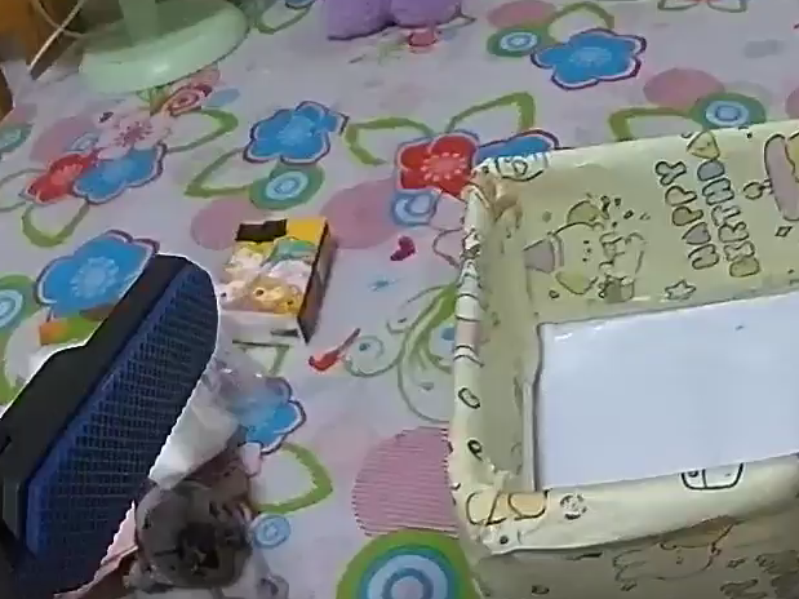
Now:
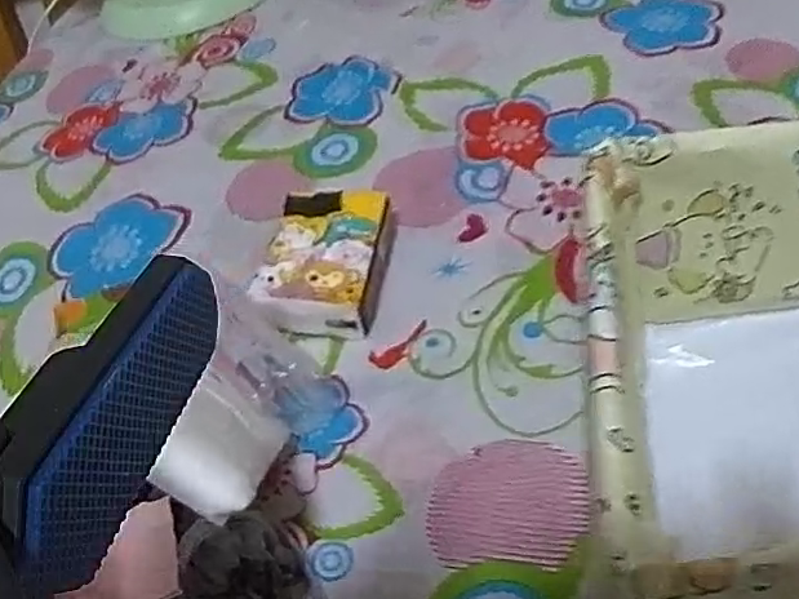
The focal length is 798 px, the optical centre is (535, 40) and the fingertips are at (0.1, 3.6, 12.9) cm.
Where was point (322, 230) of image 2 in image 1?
[268, 253]
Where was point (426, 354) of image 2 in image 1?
[358, 357]
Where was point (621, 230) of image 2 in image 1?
[502, 238]
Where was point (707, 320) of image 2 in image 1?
[599, 319]
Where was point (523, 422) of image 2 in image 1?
[436, 412]
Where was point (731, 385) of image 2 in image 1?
[618, 374]
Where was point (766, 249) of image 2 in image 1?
[641, 253]
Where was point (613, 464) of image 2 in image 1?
[462, 419]
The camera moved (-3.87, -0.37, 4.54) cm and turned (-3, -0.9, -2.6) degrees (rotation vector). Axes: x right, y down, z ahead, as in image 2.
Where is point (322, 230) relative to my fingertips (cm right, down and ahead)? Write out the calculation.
Same point in image 1: (268, 253)
Lens distortion: too large to triangulate
Depth ≈ 34.6 cm
Right of the camera ≈ -9.7 cm
Down from the camera ≈ 8.6 cm
From the fingertips = (right, down, depth) - fingertips = (-9.7, 8.6, 34.6) - (0.1, 3.6, 12.9) = (-9.8, 5.0, 21.7) cm
Between the fingers? no
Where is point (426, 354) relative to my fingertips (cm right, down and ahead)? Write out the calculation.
Same point in image 1: (358, 357)
Lens distortion: too large to triangulate
Depth ≈ 30.7 cm
Right of the camera ≈ -4.5 cm
Down from the camera ≈ 12.9 cm
From the fingertips = (right, down, depth) - fingertips = (-4.5, 12.9, 30.7) - (0.1, 3.6, 12.9) = (-4.6, 9.3, 17.8) cm
Between the fingers? no
